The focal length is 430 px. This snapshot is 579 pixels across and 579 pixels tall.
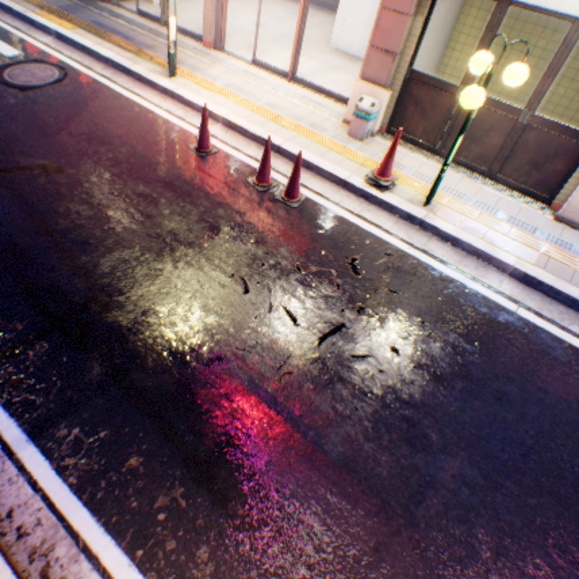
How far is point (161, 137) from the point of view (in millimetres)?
7476

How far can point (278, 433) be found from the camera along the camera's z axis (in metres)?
4.26

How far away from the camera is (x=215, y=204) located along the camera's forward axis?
6444 millimetres

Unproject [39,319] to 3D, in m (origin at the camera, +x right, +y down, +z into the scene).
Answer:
(-2.77, 0.33, 4.56)

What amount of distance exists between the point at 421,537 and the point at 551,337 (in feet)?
10.6

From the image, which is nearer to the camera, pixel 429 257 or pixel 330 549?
pixel 330 549

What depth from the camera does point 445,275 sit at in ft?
20.6

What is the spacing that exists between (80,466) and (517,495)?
3974 millimetres

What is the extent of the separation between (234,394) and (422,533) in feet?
6.65

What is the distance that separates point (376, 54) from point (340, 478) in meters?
6.75

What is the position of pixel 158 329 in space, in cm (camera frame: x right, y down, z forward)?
(-148, 44, 478)

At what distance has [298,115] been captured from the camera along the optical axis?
332 inches

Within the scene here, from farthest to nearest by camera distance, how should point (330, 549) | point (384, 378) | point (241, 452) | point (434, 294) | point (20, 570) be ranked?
point (434, 294) > point (384, 378) > point (241, 452) > point (330, 549) > point (20, 570)

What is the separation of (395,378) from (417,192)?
352cm

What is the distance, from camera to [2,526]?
3.29 m

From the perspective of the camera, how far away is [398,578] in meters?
3.68

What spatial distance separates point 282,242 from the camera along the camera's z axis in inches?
241

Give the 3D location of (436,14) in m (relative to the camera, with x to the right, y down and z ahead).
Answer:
(2.68, -5.11, 8.01)

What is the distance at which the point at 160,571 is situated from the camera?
3355 millimetres

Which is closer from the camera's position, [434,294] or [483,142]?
[434,294]

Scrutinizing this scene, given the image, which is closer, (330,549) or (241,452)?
(330,549)

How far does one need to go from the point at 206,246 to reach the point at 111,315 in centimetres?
162

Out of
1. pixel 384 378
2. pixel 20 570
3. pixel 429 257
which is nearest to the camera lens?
pixel 20 570
